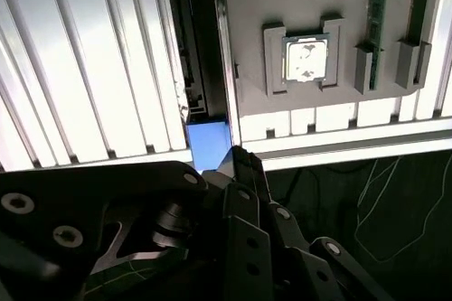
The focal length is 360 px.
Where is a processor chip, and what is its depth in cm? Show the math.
Location: (306, 51)
Edges: (305, 81), (306, 37)
Span in the image = √((306 - 305)² + (81 - 37)²) = 44 px
Actual span ≈ 3.5 cm
Depth = focal length · actual span / span in the image = 360 · 3.5 / 44 = 28.6 cm
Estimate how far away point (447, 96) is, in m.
0.33
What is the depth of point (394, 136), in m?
0.35
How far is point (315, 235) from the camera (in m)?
1.51
